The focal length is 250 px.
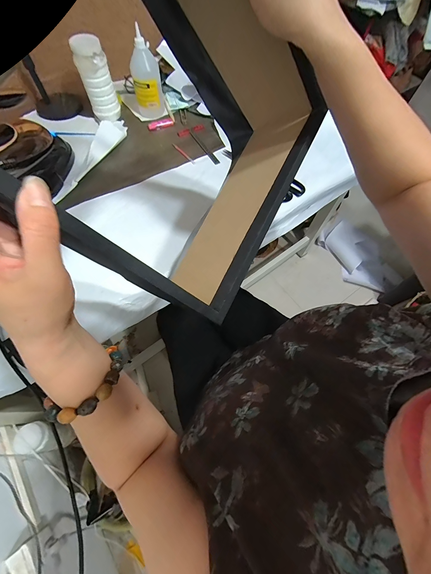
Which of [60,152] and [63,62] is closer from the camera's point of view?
[60,152]

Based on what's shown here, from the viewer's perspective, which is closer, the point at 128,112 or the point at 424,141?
the point at 424,141

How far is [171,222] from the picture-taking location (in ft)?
1.931

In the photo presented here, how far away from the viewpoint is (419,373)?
176mm

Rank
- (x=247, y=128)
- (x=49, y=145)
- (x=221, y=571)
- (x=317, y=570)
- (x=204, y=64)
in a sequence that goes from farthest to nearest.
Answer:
(x=49, y=145) → (x=247, y=128) → (x=204, y=64) → (x=221, y=571) → (x=317, y=570)

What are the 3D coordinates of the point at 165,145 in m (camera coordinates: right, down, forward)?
(-0.141, -0.403, 0.712)

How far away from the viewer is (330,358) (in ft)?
0.780

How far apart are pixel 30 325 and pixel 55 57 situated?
93.7 cm

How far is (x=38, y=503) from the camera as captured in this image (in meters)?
0.659

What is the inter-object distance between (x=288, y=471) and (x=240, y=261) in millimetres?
209

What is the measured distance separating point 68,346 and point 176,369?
472 mm

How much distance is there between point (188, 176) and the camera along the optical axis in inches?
25.87

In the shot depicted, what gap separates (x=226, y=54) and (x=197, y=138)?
41.5 cm

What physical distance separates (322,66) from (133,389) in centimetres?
41.5

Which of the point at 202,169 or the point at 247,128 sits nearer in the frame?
the point at 247,128

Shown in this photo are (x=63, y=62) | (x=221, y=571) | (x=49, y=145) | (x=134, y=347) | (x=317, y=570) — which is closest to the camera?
(x=317, y=570)

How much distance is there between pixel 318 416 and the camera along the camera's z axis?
0.655ft

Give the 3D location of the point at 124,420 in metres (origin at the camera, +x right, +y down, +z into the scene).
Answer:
(-0.097, 0.142, 0.267)

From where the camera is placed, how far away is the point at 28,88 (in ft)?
2.431

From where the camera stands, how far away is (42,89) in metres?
0.719

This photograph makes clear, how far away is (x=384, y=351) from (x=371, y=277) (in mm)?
1290

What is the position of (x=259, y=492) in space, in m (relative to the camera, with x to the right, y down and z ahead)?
(0.032, 0.151, 0.185)

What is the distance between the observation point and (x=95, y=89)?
2.209 ft
